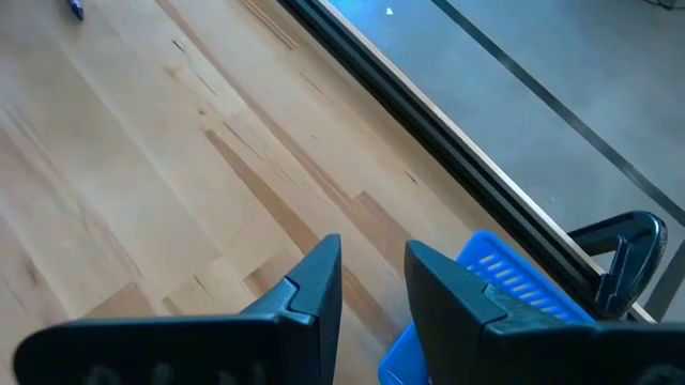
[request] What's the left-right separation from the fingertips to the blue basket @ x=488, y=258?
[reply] right by 3.1 inches
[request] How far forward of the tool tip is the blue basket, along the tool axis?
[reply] 3.9 inches
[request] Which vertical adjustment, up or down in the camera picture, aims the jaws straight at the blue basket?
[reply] down
